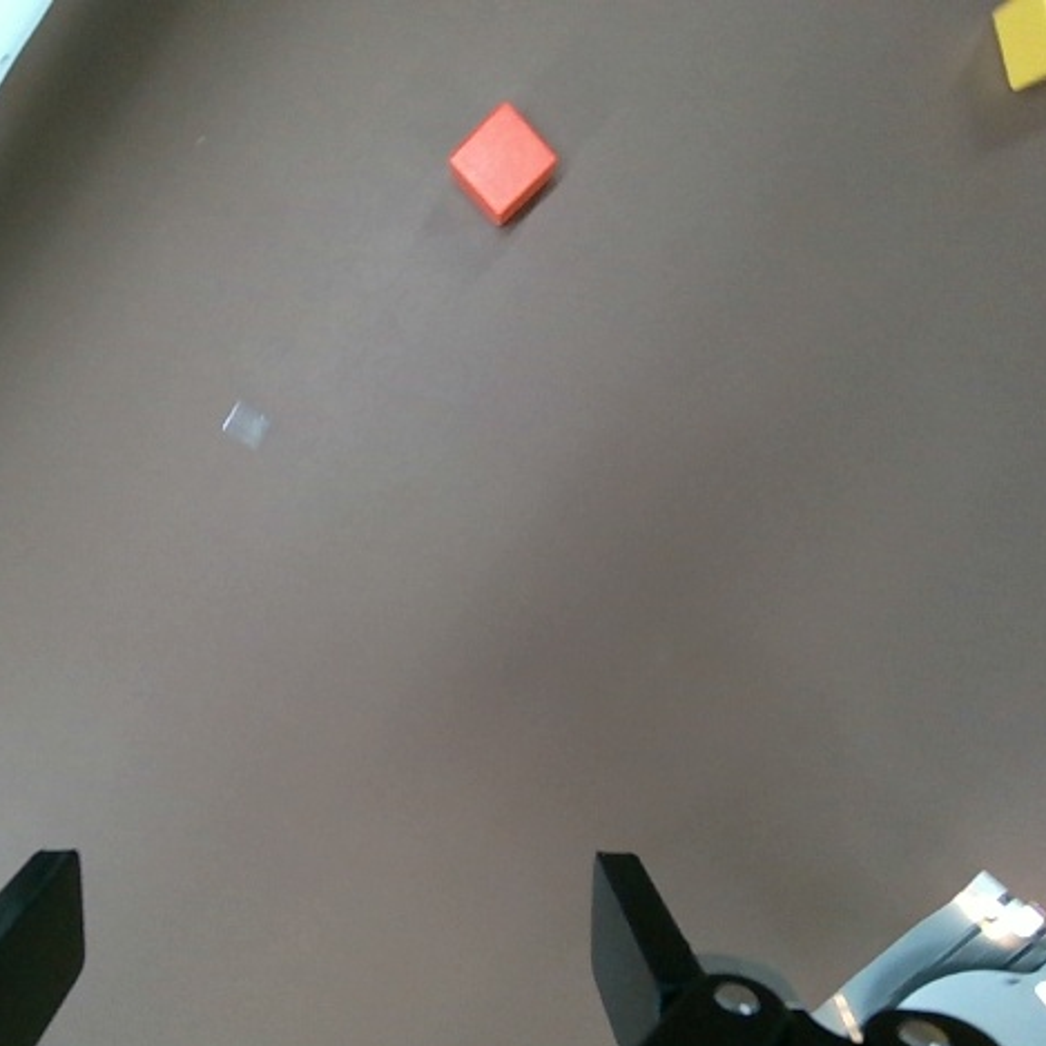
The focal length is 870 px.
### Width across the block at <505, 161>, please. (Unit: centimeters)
about 5.3 centimeters

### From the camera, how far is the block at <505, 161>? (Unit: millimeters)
about 527 millimeters

